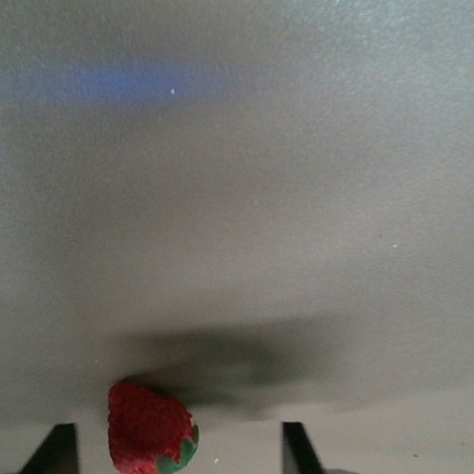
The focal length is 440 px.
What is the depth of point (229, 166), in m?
0.126
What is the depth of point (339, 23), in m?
0.107
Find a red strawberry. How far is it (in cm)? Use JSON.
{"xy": [153, 437], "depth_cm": 15.2}
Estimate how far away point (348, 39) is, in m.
0.109
